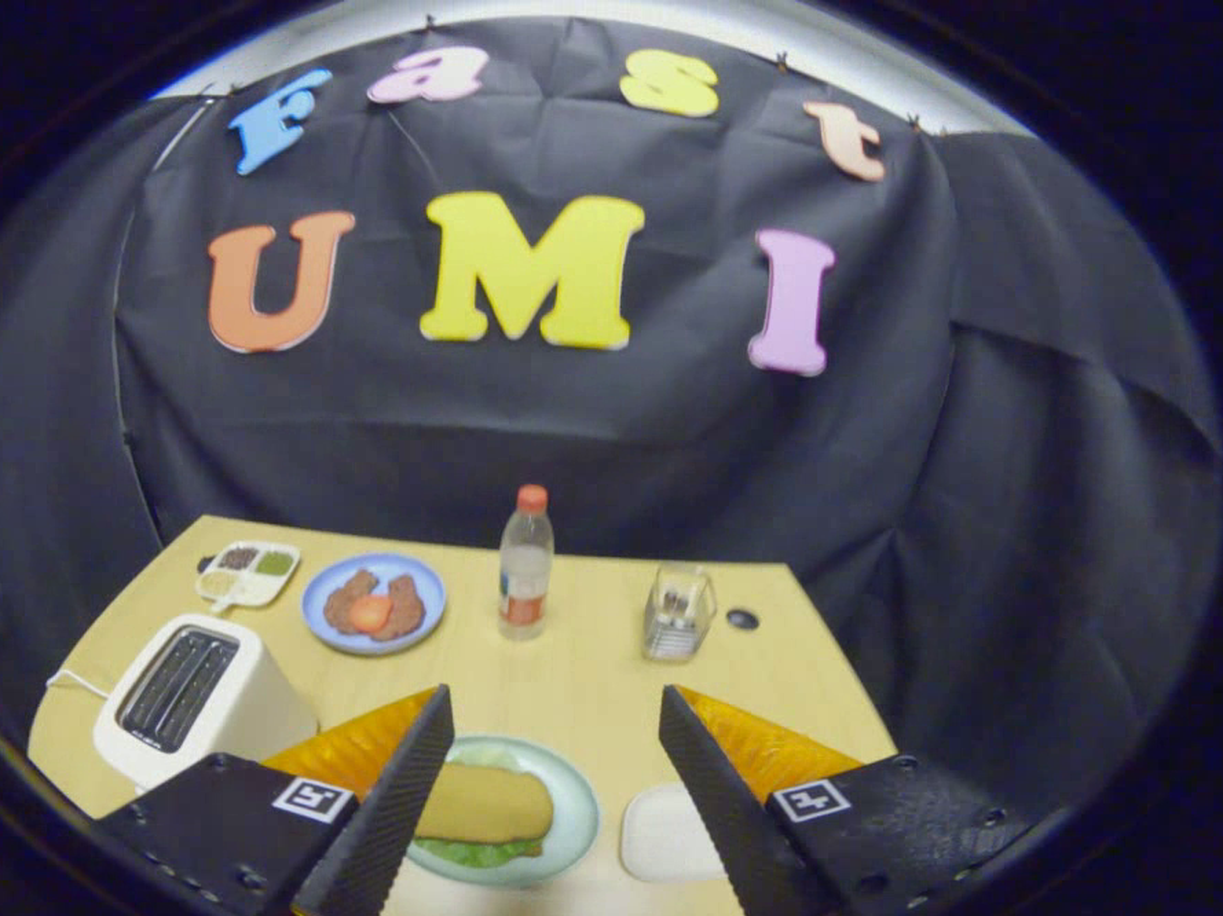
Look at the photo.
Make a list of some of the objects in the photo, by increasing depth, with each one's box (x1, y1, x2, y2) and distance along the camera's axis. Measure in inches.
1. plastic bottle: [499, 484, 554, 640], 19.0 in
2. white dish: [195, 541, 301, 608], 19.8 in
3. brown fried food: [370, 575, 425, 642], 21.1 in
4. orange letter: [208, 212, 355, 352], 22.1 in
5. blue plate: [301, 553, 446, 656], 24.4 in
6. yellow letter: [421, 191, 644, 349], 24.4 in

